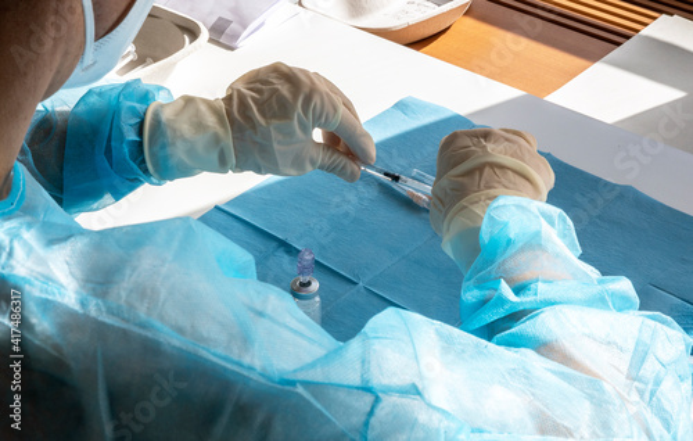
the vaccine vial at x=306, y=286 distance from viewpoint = 94.9 centimeters
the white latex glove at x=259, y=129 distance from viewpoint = 91.1 centimeters
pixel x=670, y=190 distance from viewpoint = 110.8 centimeters
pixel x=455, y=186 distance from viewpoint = 89.2 centimeters
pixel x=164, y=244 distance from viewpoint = 69.6 centimeters
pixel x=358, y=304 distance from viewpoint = 95.7 centimeters
